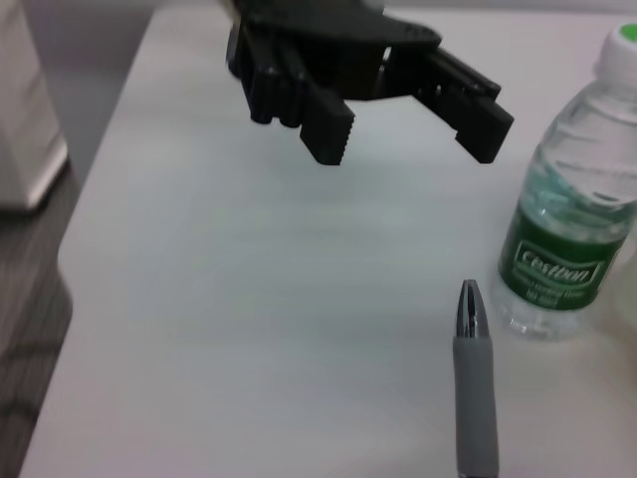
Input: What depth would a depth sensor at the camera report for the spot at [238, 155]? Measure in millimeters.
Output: 487
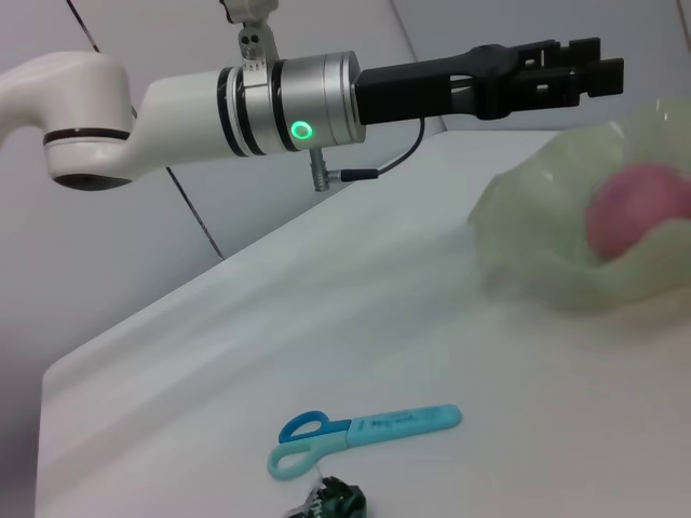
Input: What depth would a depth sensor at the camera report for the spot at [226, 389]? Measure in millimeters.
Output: 516
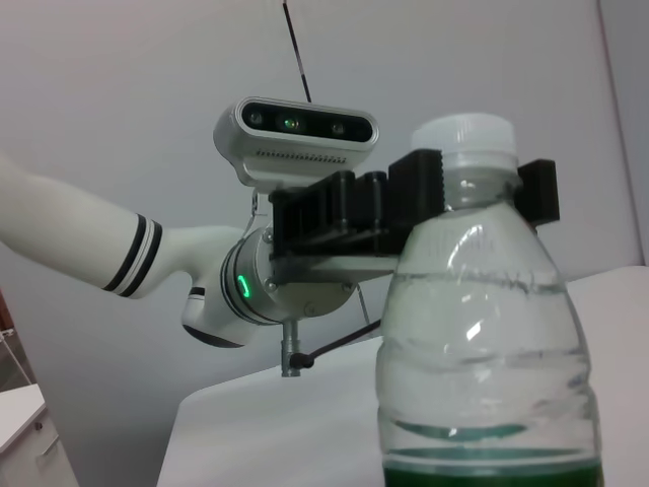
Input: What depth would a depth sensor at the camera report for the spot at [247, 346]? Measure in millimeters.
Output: 765
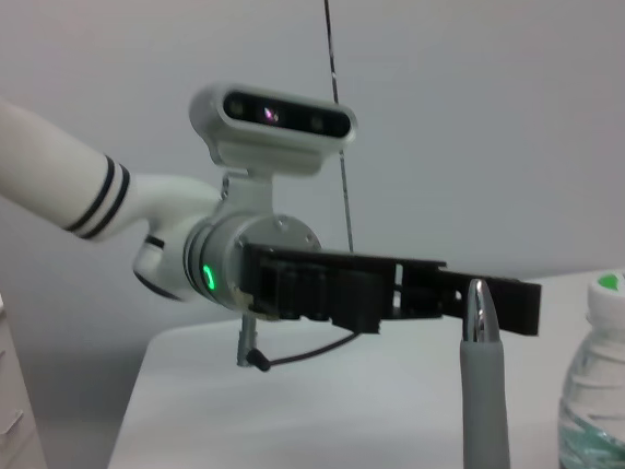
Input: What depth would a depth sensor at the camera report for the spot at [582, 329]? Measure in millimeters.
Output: 654
